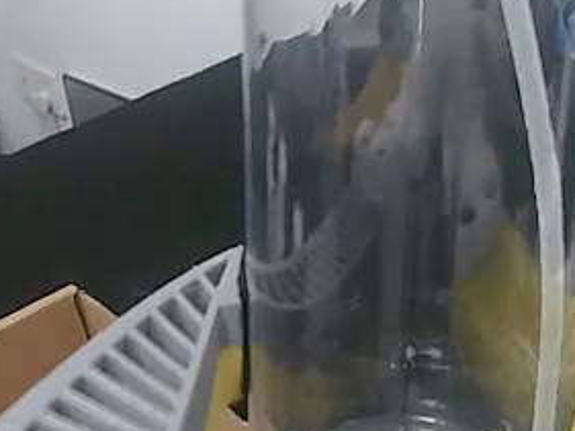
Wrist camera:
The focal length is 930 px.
Input: Tell me how far into the scene the bottle at pixel (x=434, y=33) sits, measured from the camera.
Output: 9.1 centimetres
Input: The spot at (x=95, y=378) nearer to the lens than the spot at (x=97, y=201)? Answer yes or no.
Output: Yes
Input: Find out if the spot at (x=70, y=76) is farther than 70 centimetres from the camera
Answer yes or no.
Output: Yes
Input: Give the depth of the spot at (x=573, y=162) relative to the camera.
Output: 10.0 centimetres
Input: Quick one: depth of the spot at (x=320, y=58)?
Output: 9.7 centimetres
Input: I'd like the distance from the camera to the spot at (x=144, y=264).
Output: 46.3 centimetres
